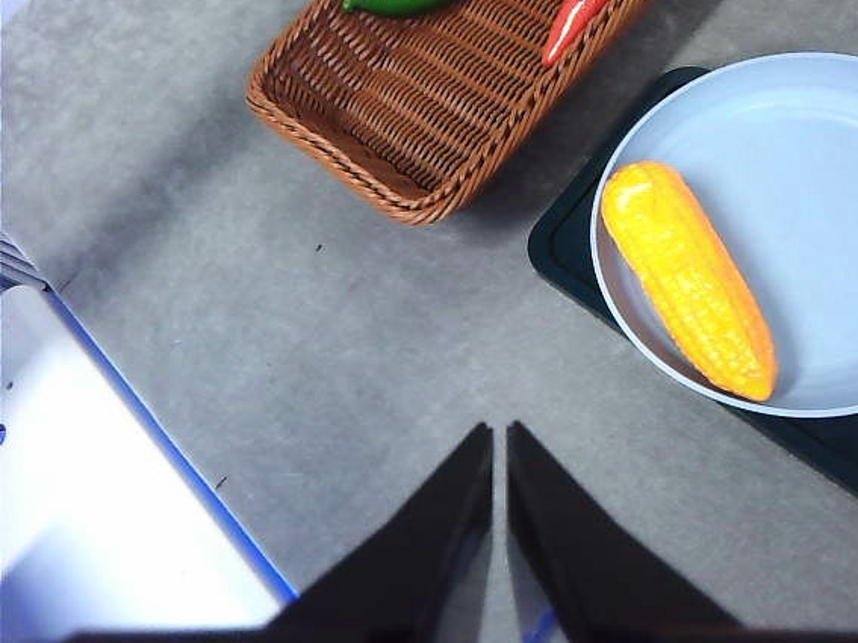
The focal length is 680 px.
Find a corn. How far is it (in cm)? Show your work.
Location: (657, 223)
Edge pixels: (623, 167), (763, 400)
Apparent span = √((763 - 623)² + (400 - 167)²) = 272 px
Real span ≈ 13.2 cm
Depth = focal length × real span / apparent span = 680 × 13.2 / 272 = 33.0 cm
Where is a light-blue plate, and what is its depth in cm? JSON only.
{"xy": [822, 159], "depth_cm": 36.9}
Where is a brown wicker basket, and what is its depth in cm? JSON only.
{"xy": [412, 106], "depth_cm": 46.8}
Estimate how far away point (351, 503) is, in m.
0.382
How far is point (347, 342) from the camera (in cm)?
42.3
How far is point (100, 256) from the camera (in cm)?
51.4
